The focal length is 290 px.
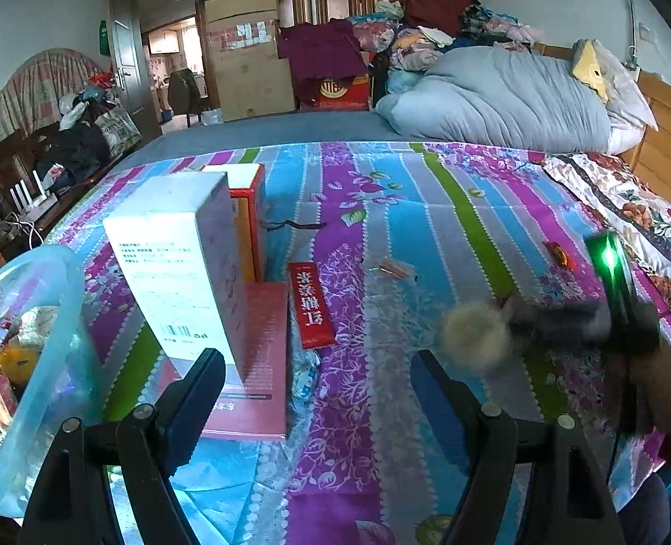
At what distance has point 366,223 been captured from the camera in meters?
0.44

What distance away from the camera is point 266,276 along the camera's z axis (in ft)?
1.16

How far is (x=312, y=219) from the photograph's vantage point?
45.1 cm

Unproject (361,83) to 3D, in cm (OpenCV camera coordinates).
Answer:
(16.3, -109.0, 139.1)

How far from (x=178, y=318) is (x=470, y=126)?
92.4 centimetres

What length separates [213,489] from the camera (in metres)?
0.16

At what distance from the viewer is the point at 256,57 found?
124.1 cm

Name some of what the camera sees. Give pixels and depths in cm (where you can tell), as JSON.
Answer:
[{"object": "white box", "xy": [182, 265], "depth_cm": 14.0}, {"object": "clear tub", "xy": [38, 340]}]

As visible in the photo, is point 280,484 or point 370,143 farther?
point 370,143

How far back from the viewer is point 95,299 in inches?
12.26

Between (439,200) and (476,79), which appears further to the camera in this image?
(476,79)

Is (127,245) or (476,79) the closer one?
(127,245)

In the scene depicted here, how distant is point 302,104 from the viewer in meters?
1.44

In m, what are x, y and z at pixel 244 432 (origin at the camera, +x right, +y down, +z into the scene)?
(-0.071, 0.127, 0.193)

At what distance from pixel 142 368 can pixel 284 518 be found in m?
0.21

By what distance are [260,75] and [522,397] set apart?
1730mm

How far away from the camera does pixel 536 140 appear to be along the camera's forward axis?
0.69m

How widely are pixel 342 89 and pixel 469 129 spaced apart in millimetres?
973
